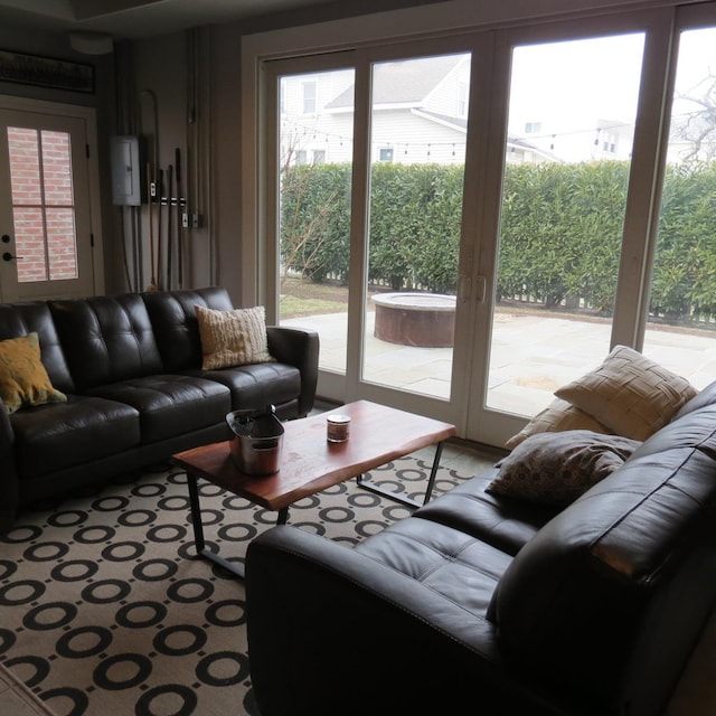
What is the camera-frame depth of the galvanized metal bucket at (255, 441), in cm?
236.7
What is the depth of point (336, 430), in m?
2.73
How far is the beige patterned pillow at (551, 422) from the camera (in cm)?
251.4
